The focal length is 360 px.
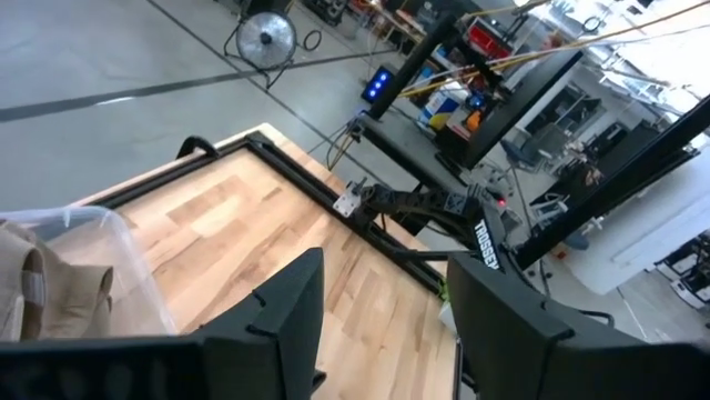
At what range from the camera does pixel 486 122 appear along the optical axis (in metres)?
1.48

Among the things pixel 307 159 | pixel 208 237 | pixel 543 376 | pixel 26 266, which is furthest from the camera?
pixel 307 159

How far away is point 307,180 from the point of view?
1.11m

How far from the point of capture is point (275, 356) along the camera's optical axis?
6.0 cm

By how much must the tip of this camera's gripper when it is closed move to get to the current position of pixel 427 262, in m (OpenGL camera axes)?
(0.207, -0.168, -1.014)

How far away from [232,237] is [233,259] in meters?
0.06

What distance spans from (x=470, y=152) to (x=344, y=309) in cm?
91.0

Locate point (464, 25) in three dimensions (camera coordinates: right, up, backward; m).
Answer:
(0.370, 0.620, -1.246)

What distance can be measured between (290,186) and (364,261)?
0.31 m

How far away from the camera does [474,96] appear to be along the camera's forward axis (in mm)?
1541

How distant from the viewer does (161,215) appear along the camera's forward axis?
71.9 cm

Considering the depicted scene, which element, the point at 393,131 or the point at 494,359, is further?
the point at 393,131

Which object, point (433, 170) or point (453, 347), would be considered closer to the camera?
point (453, 347)

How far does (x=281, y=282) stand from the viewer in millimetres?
81

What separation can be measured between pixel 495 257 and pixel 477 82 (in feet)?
3.80

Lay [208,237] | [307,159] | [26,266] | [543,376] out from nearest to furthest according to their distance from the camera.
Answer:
[543,376] → [26,266] → [208,237] → [307,159]

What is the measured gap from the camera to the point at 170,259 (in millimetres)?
658

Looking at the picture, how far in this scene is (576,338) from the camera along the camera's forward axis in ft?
0.19

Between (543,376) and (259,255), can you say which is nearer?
(543,376)

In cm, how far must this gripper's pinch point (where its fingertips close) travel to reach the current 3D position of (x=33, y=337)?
38.3

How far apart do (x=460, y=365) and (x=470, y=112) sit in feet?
3.58

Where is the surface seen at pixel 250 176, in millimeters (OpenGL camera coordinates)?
(-295, 73, -980)

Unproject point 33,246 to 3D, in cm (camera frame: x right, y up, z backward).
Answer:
(-27.4, -3.6, -29.9)

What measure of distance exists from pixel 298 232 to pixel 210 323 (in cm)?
87.1

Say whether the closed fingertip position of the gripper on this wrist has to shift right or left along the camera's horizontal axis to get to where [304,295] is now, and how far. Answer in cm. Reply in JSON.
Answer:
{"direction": "left", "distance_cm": 2.2}

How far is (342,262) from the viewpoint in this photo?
92.9cm

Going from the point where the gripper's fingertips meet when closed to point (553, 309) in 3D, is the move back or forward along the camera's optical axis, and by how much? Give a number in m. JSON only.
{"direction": "back", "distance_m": 0.039}
